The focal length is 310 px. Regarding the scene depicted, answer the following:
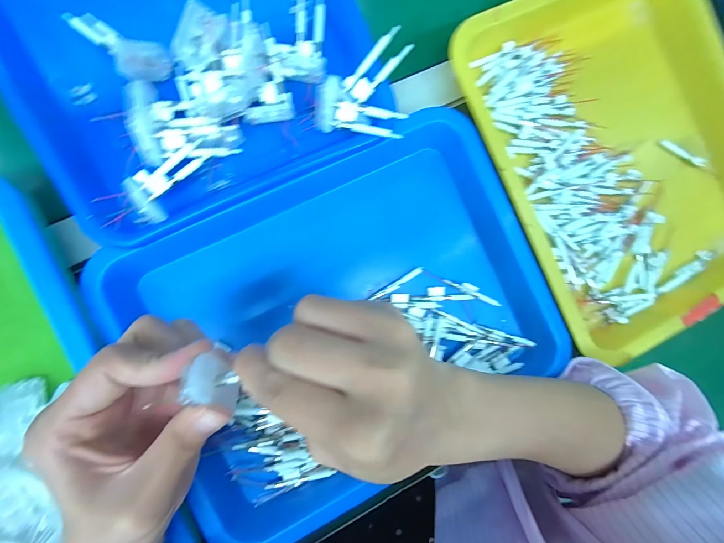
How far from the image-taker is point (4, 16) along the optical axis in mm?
212

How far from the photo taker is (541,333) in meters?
0.280

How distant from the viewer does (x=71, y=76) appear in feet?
0.744

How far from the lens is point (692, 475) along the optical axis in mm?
168

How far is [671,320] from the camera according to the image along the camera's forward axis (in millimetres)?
287

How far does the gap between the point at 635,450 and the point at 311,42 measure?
1.222 ft

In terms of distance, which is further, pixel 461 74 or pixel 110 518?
pixel 461 74

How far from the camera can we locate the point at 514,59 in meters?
0.283

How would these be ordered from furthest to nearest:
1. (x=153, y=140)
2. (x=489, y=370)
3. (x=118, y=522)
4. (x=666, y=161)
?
1. (x=666, y=161)
2. (x=489, y=370)
3. (x=153, y=140)
4. (x=118, y=522)

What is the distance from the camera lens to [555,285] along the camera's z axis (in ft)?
0.891

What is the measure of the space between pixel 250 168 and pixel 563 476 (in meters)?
0.335

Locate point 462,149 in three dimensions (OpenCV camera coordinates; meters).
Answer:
(0.088, -0.107, 0.268)

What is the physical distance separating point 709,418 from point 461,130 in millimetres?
269

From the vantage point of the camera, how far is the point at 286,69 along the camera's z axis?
0.238 m

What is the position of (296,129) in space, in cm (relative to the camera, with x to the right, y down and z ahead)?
(-5.3, -11.6, 24.9)

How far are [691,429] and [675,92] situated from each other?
34.0 centimetres

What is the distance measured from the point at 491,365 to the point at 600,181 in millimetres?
205

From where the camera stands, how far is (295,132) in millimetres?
249

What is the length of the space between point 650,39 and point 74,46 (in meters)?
0.524

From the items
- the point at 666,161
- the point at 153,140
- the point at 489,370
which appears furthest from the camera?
the point at 666,161

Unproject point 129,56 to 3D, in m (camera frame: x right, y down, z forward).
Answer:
(-0.161, -0.149, 0.212)
